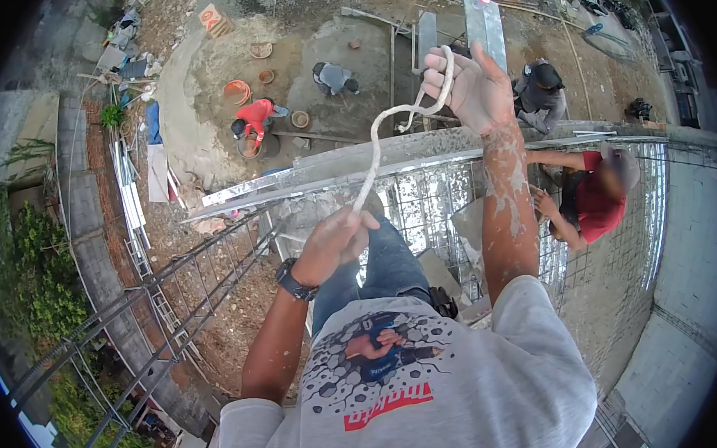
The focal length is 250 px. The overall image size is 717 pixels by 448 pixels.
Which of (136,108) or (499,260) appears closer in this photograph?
(499,260)

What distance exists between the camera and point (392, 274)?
0.623 metres

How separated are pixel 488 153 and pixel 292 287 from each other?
1.120 ft

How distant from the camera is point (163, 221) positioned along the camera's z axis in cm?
432.7

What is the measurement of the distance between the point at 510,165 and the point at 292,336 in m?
0.409

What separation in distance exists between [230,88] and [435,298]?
14.627 ft

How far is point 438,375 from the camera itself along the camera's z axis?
23.3cm

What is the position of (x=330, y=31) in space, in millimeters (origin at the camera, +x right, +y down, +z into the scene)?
(-526, -3591, 3681)

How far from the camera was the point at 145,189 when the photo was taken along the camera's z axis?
13.623 feet

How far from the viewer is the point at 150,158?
3836 mm

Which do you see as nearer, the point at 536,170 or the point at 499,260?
the point at 499,260

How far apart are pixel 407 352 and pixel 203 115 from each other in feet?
15.099

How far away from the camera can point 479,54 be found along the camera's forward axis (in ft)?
0.748

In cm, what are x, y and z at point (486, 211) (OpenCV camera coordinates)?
(19.4, -2.0, 34.8)

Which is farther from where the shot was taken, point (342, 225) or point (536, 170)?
point (536, 170)

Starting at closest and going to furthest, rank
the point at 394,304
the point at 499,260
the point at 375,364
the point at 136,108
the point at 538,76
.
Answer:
the point at 375,364
the point at 499,260
the point at 394,304
the point at 538,76
the point at 136,108

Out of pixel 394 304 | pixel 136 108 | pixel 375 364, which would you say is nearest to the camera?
pixel 375 364

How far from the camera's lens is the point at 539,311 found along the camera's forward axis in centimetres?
23.1

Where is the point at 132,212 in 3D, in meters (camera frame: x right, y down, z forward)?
(-5.231, -0.276, 4.067)

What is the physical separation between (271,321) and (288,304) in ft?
0.128

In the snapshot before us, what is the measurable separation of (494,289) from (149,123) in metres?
6.324

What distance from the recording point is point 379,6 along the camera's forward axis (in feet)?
12.032

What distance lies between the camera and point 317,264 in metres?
0.330
